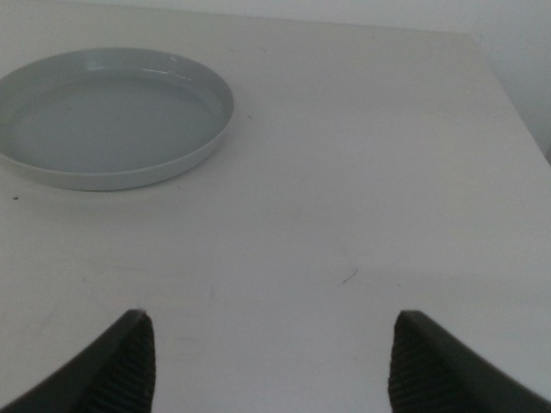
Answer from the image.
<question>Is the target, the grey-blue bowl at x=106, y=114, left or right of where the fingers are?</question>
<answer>left</answer>
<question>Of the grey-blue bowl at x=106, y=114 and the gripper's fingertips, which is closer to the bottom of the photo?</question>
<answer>the gripper's fingertips</answer>
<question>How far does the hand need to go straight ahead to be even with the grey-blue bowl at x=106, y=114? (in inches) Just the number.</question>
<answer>12.3</answer>
